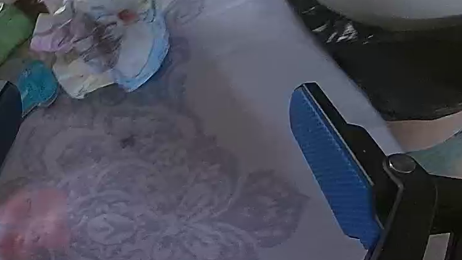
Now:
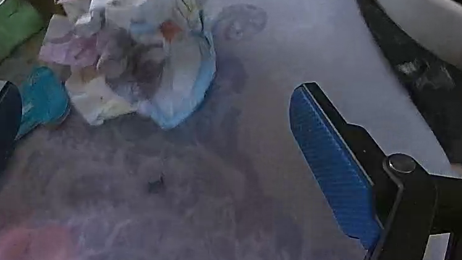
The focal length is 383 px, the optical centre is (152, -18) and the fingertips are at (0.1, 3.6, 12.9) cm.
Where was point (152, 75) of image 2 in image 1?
[112, 47]
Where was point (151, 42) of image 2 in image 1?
[107, 21]
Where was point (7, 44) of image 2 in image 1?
[4, 49]
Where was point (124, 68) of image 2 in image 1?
[91, 43]
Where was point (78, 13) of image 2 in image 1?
[56, 7]
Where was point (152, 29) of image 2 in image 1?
[109, 13]
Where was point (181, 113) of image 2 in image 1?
[140, 78]
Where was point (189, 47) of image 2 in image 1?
[144, 28]
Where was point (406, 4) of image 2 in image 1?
out of view
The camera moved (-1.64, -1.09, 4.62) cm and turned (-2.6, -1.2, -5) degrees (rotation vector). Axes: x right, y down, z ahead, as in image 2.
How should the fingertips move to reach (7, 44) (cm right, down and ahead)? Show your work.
Match in image 1: (4, 49)
Lens distortion: significant, but it mostly cancels in the depth
Corrected for the turn = (4, 49) rotated by (2.6, 1.2, 5) degrees = (10, 18)
Parallax in y = 18 - 44 = -26 px
Pixels from centre = 18 - (-18) = 36 px
Depth = (focal length * move down - pixels from centre * move ahead) / parallax = (383 * (-1.09) - 36 * 4.62) / (-26) = (-417.47 - 166.32) / (-26) = -583.79 / (-26) = 22.5 cm
Right of the camera ~ -9.1 cm
Down from the camera ~ 3.8 cm
From the fingertips = (right, down, depth) - fingertips = (-9.1, 3.8, 22.5) - (0.1, 3.6, 12.9) = (-9.2, 0.2, 9.6) cm
Between the fingers? no
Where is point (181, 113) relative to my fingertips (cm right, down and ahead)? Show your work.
Match in image 1: (140, 78)
Lens distortion: small
Corrected for the turn = (140, 78) rotated by (2.6, 1.2, 5) degrees = (141, 59)
Parallax in y = 59 - 113 = -54 px
Pixels from centre = 59 - (-18) = 77 px
Depth = (focal length * move down - pixels from centre * move ahead) / parallax = (383 * (-1.09) - 77 * 4.62) / (-54) = (-417.47 - 355.74) / (-54) = -773.21 / (-54) = 14.3 cm
Right of the camera ~ 1.1 cm
Down from the camera ~ 5.1 cm
From the fingertips = (right, down, depth) - fingertips = (1.1, 5.1, 14.3) - (0.1, 3.6, 12.9) = (1.0, 1.5, 1.4) cm
Between the fingers? maybe
